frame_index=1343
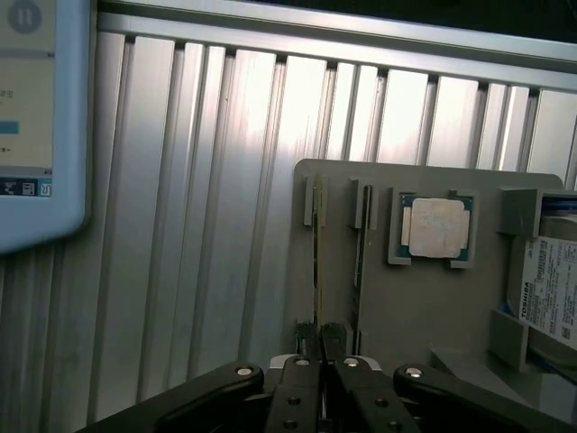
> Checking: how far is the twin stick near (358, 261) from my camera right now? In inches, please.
About 10.5 inches.
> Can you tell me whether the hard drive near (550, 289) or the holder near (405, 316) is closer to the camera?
The hard drive.
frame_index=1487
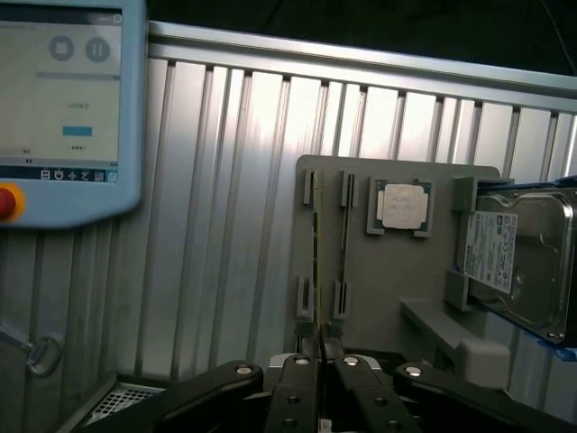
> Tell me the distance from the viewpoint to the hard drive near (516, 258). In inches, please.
About 10.3 inches.
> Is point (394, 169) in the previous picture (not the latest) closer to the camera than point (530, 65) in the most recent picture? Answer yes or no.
Yes.
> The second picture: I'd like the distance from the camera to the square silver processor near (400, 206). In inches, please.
About 13.7 inches.
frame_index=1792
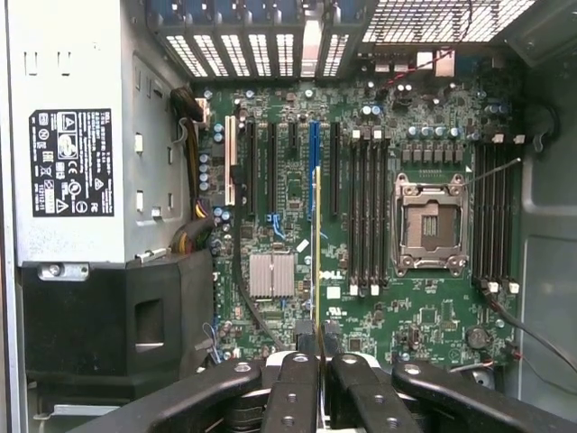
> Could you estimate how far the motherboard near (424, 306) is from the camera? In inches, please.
About 14.1 inches.
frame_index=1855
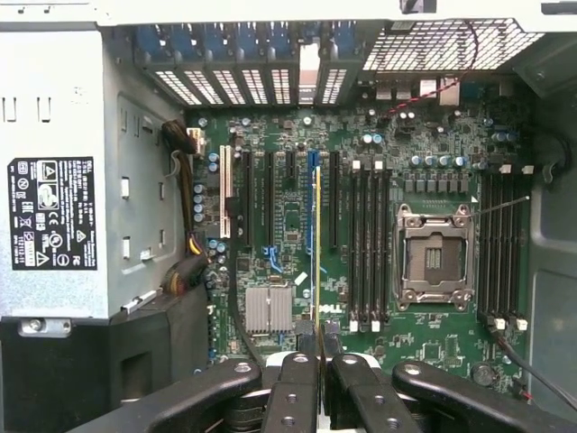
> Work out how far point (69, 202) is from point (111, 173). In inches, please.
About 1.1 inches.
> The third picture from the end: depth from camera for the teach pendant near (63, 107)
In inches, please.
About 13.2 inches.
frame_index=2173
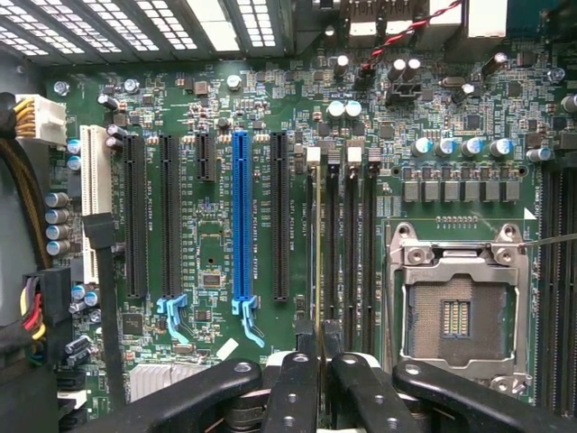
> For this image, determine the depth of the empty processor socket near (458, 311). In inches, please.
About 7.5 inches.
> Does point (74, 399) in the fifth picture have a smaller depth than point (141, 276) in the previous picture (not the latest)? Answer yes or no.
Yes.
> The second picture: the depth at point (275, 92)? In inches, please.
About 14.4 inches.
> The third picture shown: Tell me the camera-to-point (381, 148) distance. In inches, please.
About 13.7 inches.
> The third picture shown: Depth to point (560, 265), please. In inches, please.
About 11.9 inches.
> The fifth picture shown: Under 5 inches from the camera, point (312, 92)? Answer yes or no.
No.
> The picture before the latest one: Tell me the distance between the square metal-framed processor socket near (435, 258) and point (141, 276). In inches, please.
About 10.2 inches.
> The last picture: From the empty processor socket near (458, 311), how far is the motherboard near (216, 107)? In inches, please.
About 6.8 inches.
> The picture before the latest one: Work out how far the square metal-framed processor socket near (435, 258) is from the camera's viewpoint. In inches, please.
About 13.2 inches.
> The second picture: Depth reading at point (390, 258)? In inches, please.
About 14.3 inches.
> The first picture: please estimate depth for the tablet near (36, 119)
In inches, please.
About 9.8 inches.
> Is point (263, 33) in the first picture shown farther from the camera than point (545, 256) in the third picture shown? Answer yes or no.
No.
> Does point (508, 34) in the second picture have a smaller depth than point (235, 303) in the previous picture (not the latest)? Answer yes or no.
No.
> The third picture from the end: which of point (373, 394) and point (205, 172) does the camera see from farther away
Point (205, 172).
